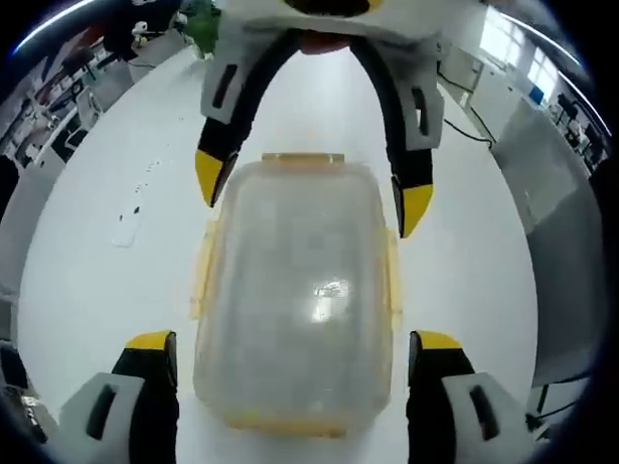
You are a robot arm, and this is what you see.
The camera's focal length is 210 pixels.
depth reading for the surface at 434,87 = 7.3 cm
dist the surface at 156,174 to the surface at 384,172 = 33.0 cm
camera-to-surface at 384,172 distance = 24.9 cm
depth at the surface at 450,196 = 23.5 cm
distance from camera to the surface at 365,331 = 15.7 cm
